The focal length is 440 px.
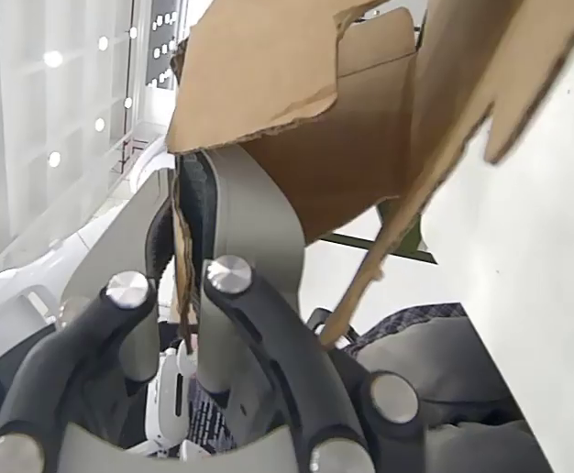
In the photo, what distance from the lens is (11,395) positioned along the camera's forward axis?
0.213 ft

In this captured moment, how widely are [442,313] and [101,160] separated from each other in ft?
22.415

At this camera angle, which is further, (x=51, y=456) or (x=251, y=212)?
(x=251, y=212)

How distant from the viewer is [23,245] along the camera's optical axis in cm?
551.2

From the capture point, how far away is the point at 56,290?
464mm

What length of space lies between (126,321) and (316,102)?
0.181 feet

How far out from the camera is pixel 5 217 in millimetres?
5092

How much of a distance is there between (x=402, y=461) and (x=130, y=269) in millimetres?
59

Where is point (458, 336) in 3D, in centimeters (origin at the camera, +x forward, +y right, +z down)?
(78.3, 26.1, 15.6)

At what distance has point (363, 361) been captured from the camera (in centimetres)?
88.6

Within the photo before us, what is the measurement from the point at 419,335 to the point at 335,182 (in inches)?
29.11

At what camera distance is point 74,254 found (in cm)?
46.6

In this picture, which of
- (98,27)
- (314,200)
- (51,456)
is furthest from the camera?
(98,27)

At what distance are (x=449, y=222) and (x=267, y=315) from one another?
0.532 m

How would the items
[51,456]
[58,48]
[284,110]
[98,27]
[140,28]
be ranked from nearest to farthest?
[51,456] < [284,110] < [58,48] < [98,27] < [140,28]

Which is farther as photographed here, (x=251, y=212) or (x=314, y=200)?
(x=314, y=200)

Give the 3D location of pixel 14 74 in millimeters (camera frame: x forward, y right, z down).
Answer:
(4635, -3339, -1943)

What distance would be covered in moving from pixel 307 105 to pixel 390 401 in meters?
0.054

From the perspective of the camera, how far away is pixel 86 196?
255.82 inches

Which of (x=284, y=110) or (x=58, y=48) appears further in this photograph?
(x=58, y=48)

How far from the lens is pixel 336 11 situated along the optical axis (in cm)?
8.9

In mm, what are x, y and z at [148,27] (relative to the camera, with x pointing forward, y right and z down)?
(6607, -2295, -3426)

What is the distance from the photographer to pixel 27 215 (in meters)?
5.493
